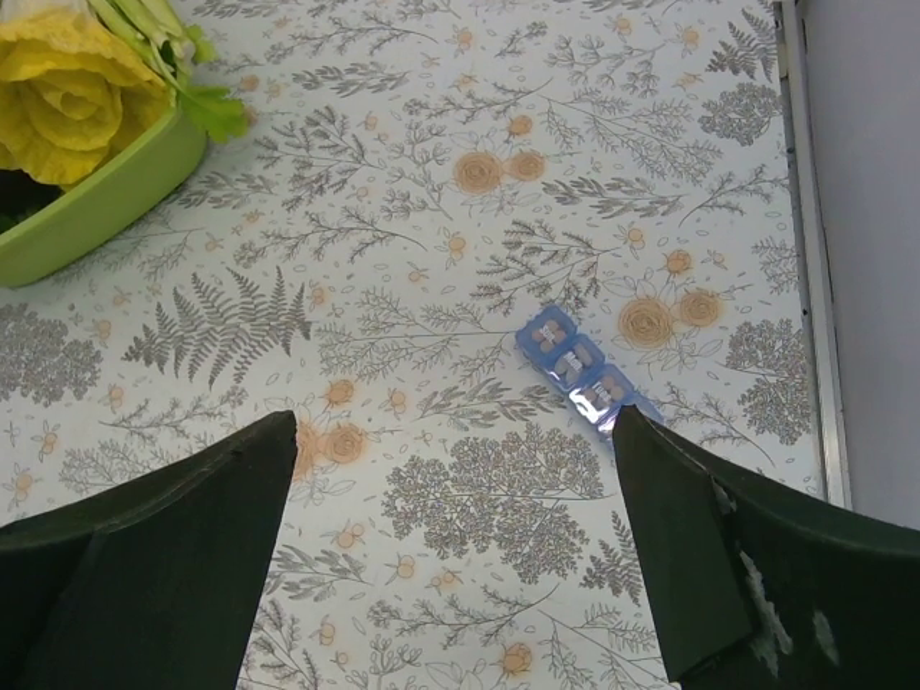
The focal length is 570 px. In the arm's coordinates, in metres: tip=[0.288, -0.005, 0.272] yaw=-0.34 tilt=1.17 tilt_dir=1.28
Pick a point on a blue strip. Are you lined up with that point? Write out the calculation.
Blue strip: at (572, 364)
Going straight down, the gripper lands at: (495, 485)
Error right in the image ~ 0.055 m
Error up in the image ~ 0.081 m
Image right, in the arm's axes = (cos(yaw), sin(yaw)) = (cos(-0.34), sin(-0.34)) = (0.943, -0.333)
Image up, in the arm's axes = (-sin(yaw), cos(yaw)) = (0.333, 0.943)
Move = error right * image right + error up * image up = 0.055 * (0.943, -0.333) + 0.081 * (0.333, 0.943) = (0.079, 0.058) m
New position = tip + move = (0.288, -0.005) + (0.079, 0.058) = (0.367, 0.053) m
Length of the move = sqrt(0.079**2 + 0.058**2) = 0.098 m
Lined up (within 0.02 m)? 0.098 >= 0.02, so no
